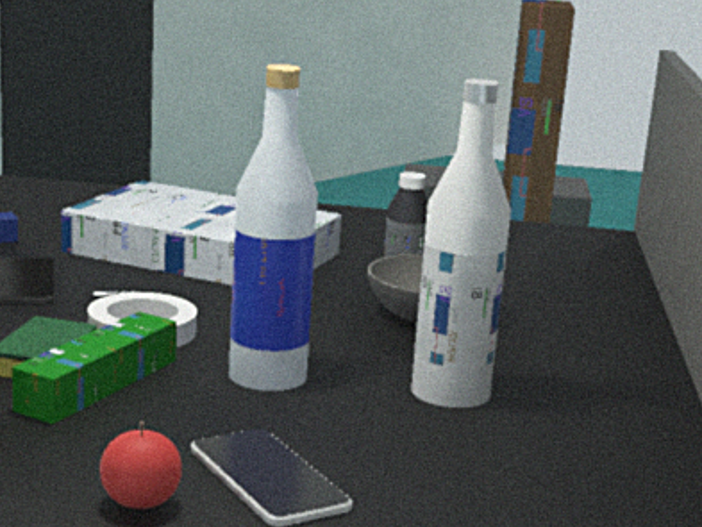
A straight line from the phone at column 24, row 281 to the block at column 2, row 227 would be 0.2 m long.
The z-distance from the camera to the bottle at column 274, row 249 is 1.2 m.
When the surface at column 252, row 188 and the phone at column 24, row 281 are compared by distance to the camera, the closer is the surface at column 252, row 188.
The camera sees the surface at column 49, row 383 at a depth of 1.2 m.
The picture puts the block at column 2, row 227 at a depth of 1.7 m.
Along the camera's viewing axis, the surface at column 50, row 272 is 1.5 m out.
